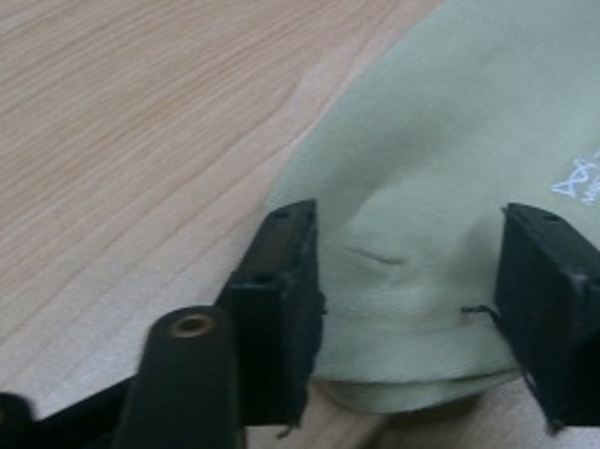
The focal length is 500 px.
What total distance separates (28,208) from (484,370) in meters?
0.113

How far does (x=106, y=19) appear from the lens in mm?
157

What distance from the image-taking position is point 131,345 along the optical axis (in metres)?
0.113

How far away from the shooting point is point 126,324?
115 mm

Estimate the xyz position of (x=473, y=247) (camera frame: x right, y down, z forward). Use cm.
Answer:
(3.4, 0.5, 9.4)

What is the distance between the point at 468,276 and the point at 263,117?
7.2 centimetres

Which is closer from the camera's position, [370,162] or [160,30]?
[370,162]

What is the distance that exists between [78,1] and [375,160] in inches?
4.63

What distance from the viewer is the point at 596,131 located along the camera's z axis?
104 millimetres

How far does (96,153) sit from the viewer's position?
136 mm

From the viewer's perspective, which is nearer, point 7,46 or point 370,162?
point 370,162

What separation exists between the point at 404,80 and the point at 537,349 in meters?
0.060

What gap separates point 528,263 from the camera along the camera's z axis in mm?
78

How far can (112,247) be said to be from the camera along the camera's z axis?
0.124 metres

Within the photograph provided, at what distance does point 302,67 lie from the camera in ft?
0.466

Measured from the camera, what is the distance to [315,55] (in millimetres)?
143

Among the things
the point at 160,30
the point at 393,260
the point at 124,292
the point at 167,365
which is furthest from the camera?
the point at 160,30

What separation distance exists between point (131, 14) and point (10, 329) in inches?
3.79

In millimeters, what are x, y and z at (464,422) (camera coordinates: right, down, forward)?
(33, 40, 97)

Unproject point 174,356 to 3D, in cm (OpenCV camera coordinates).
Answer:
(-1.5, 1.7, 6.4)

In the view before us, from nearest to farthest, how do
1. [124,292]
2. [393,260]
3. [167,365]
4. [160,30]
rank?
[167,365], [393,260], [124,292], [160,30]

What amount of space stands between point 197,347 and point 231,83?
94mm

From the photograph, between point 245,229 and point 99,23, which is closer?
point 245,229
